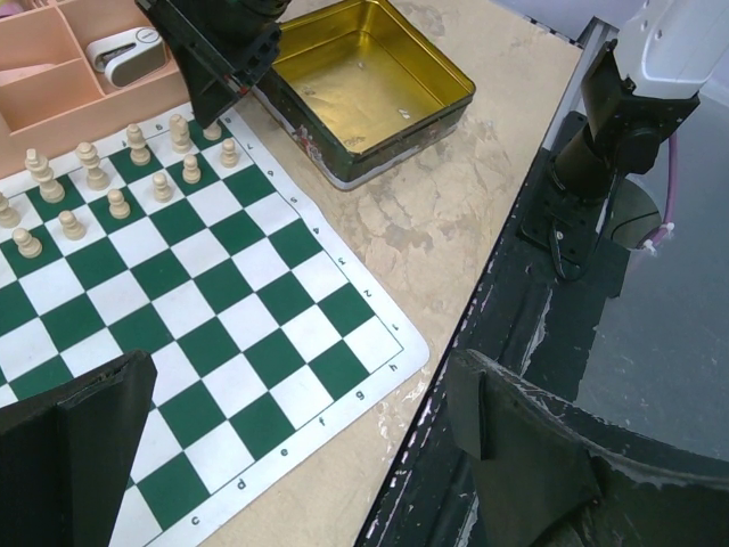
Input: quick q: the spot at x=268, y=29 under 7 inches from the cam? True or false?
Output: false
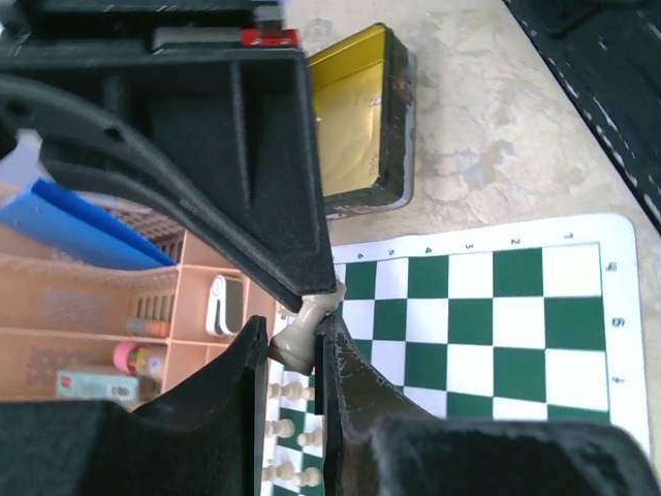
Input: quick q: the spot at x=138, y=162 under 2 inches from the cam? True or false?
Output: false
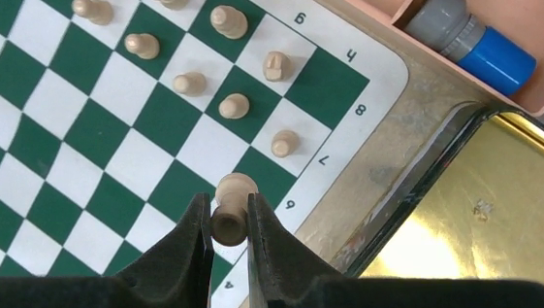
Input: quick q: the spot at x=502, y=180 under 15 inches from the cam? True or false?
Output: true
